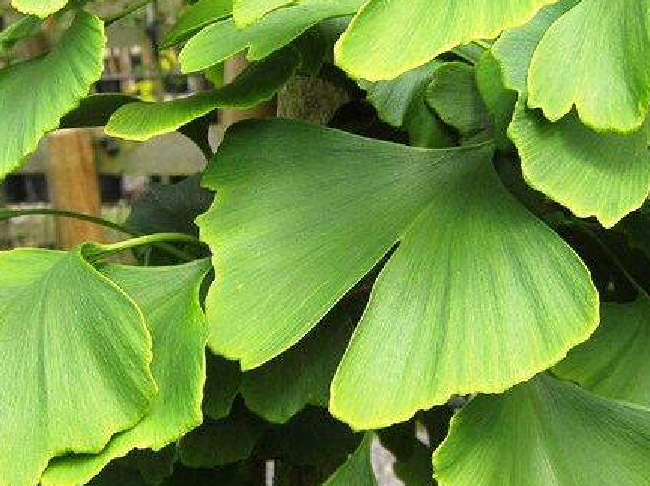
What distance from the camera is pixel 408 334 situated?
1.18 ft

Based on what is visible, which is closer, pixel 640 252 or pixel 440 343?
pixel 440 343

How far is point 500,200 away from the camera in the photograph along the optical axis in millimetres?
394

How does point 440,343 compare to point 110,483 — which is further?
point 110,483

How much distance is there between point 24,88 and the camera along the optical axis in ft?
1.49

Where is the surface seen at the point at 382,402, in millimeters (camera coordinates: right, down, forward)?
(22, 61, 348)

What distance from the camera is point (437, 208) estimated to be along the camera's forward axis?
40 centimetres

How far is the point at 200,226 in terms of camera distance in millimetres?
414

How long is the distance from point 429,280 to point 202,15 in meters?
0.17

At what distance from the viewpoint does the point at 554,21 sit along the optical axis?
0.37m

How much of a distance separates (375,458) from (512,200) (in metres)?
1.79

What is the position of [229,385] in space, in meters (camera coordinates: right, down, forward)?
(-0.05, 0.07, 0.48)

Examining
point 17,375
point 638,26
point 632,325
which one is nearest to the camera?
point 638,26

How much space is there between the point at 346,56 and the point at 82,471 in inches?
7.9

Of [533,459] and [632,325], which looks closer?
[533,459]

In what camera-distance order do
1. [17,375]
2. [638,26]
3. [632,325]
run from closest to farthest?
1. [638,26]
2. [17,375]
3. [632,325]

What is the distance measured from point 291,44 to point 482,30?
0.55 ft

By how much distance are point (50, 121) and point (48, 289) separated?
8 centimetres

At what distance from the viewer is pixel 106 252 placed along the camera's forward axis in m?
0.45

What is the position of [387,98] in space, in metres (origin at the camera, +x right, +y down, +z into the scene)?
(0.03, -0.07, 0.47)

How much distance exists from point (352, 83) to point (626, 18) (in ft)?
0.67

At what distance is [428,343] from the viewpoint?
0.36m

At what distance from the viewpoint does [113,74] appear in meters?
4.02
